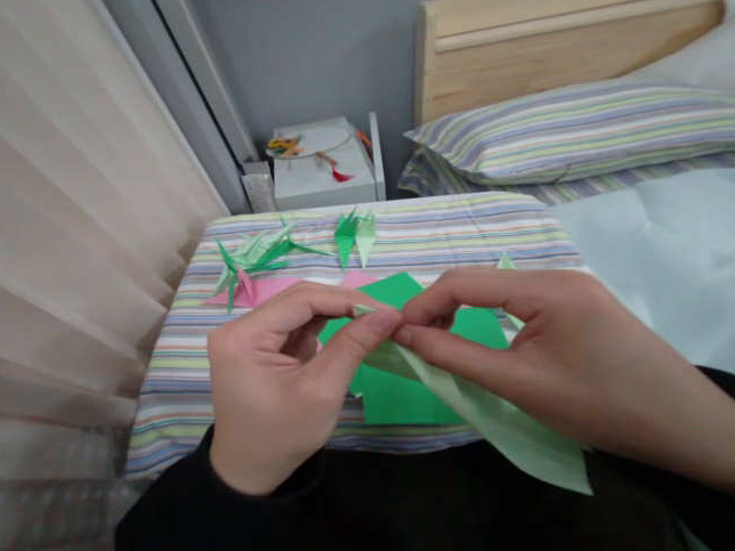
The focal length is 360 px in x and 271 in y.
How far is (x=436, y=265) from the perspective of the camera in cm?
47.0

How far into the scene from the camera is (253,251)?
1.512 feet

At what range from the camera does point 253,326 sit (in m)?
0.151

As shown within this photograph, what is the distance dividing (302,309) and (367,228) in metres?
0.352

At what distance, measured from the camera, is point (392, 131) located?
127.2cm

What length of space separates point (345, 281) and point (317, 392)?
30.5 cm

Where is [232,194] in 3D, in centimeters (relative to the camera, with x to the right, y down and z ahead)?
(-34.8, -27.6, 88.7)

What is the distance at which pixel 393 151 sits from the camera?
1390mm

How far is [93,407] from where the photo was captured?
301mm

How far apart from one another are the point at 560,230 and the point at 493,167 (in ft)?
1.158

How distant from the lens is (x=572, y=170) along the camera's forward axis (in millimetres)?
842

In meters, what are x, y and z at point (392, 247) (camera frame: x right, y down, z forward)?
(0.031, -0.051, 0.502)

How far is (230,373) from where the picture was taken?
0.147 metres

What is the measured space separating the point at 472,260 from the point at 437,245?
0.172 feet

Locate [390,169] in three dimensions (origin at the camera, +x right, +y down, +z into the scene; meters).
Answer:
(0.088, -0.576, 1.502)

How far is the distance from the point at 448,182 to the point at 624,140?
368mm

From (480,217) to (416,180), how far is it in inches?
32.55

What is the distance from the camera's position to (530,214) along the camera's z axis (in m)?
0.524
